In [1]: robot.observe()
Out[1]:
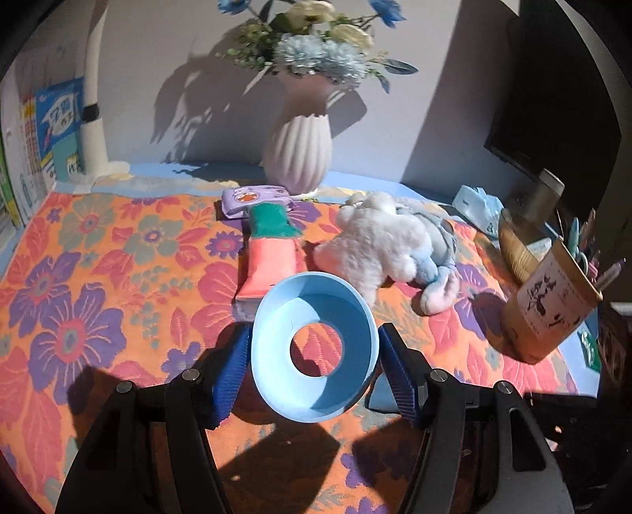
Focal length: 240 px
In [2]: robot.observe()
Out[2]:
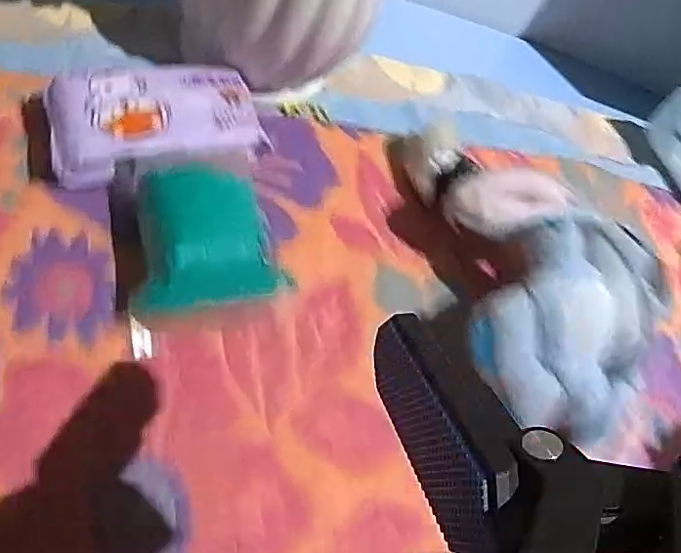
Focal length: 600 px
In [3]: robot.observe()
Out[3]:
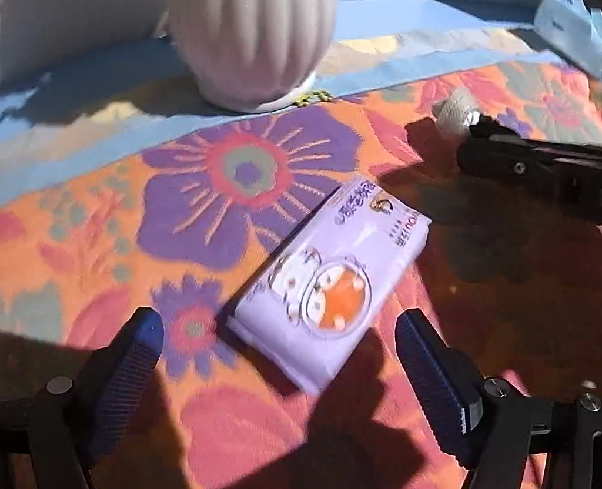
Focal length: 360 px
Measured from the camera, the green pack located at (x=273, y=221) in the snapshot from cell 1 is 22.5 centimeters away.
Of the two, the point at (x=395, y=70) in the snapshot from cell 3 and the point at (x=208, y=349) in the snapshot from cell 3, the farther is the point at (x=395, y=70) in the snapshot from cell 3.
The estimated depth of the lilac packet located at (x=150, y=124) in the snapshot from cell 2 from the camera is 19.7 centimeters.
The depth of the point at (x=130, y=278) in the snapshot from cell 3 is 13.7 centimeters.
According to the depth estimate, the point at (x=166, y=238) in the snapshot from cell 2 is 17.7 centimeters from the camera.
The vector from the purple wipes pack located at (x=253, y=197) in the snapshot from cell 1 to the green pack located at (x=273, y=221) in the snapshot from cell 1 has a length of 5.5 centimeters.
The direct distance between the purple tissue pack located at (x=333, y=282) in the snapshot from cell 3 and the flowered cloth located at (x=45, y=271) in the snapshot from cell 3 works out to 12.4 centimeters.
